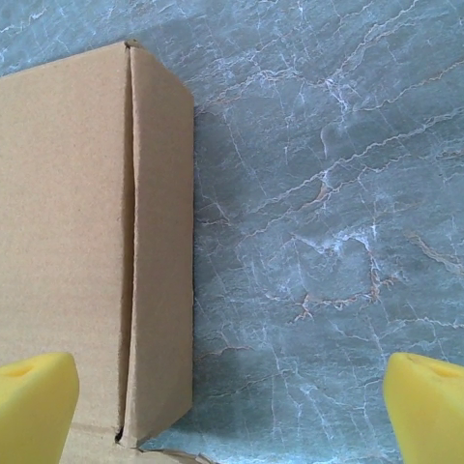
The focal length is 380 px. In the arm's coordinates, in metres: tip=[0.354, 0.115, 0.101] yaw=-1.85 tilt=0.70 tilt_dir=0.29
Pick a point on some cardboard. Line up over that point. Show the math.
Cardboard: pixel (54, 202)
Spot straight below the gripper: (308, 327)
Error right in the picture ≈ -0.110 m
Error up in the picture ≈ 0.058 m
Picture right, in the arm's axes = (cos(yaw), sin(yaw)) = (cos(-1.85), sin(-1.85)) = (-0.276, -0.961)
Picture up, in the arm's axes = (-sin(yaw), cos(yaw)) = (0.961, -0.276)
Move = error right × picture right + error up × picture up = -0.110 × (-0.276, -0.961) + 0.058 × (0.961, -0.276) = (0.086, 0.090) m
Goal = tip + move = (0.354, 0.115) + (0.086, 0.090) = (0.440, 0.205) m
Distance to move = √(0.086² + 0.090²) = 0.124 m
Lined up already (within 0.02 m)? 0.124 ≥ 0.02, so no
